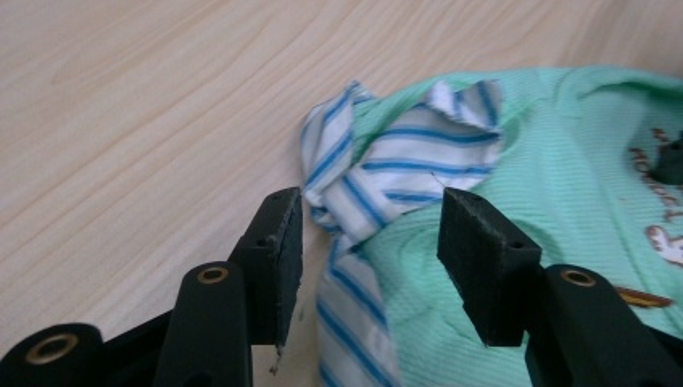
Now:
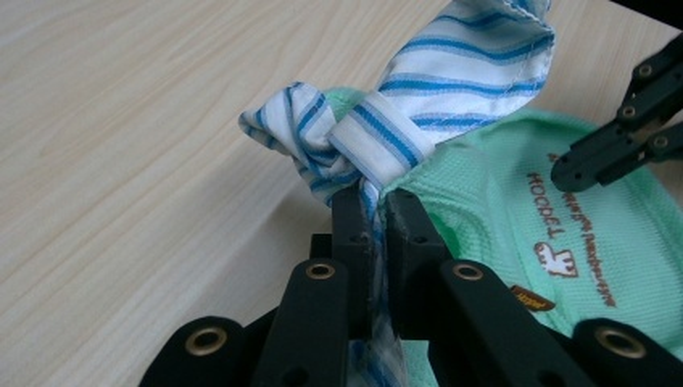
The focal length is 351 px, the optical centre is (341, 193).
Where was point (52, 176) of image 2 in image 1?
[66, 106]
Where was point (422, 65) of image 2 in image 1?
moved
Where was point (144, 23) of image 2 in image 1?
out of view
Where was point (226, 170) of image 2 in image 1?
[268, 112]
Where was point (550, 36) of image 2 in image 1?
moved
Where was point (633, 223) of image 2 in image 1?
out of view
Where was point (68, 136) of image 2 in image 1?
[86, 61]
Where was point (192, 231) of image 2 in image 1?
[226, 181]
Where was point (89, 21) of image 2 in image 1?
out of view
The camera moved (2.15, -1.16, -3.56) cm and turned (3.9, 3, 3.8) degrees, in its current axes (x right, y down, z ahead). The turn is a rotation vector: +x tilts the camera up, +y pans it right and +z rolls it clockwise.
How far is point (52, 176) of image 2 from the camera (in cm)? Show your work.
Same point in image 1: (66, 106)
Lens distortion: small
Corrected for the turn = (66, 106) rotated by (-3.9, -3, -3.8) degrees = (34, 147)
Parallax in y = 147 - 176 = -29 px
Pixels from centre = 147 - 193 = -46 px
Depth = (focal length * move down - pixels from centre * move ahead) / parallax = (351 * (-1.16) - (-46) * (-3.56)) / (-29) = (-407.16 - 163.76) / (-29) = -570.92 / (-29) = 19.7 cm
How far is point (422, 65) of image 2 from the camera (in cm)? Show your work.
Same point in image 1: it moved, so can't triangulate
Estimated depth ~ 11.1 cm
